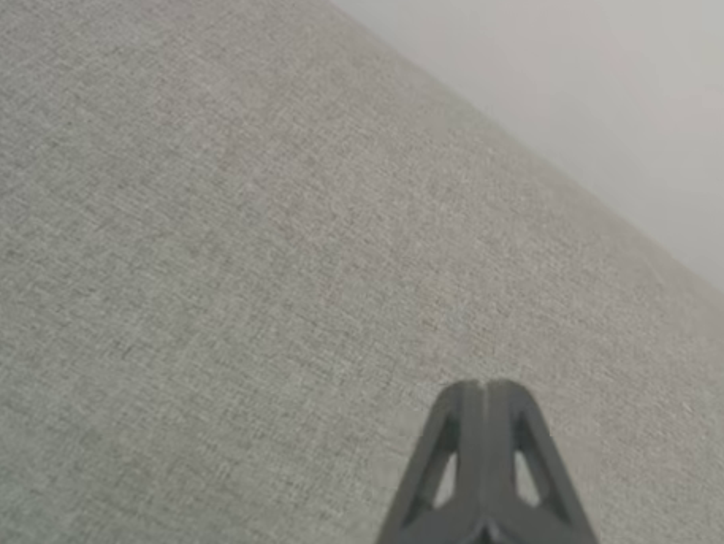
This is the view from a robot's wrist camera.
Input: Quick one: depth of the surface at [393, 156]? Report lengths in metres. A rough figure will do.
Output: around 0.32 metres
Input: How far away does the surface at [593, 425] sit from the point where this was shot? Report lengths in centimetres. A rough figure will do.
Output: around 26 centimetres
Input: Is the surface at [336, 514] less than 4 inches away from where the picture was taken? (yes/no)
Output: no
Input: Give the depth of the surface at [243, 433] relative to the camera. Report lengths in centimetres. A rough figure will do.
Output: around 20 centimetres
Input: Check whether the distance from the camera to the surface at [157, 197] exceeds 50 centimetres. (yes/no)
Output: no
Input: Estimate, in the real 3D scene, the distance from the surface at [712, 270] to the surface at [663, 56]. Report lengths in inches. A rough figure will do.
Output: around 8 inches
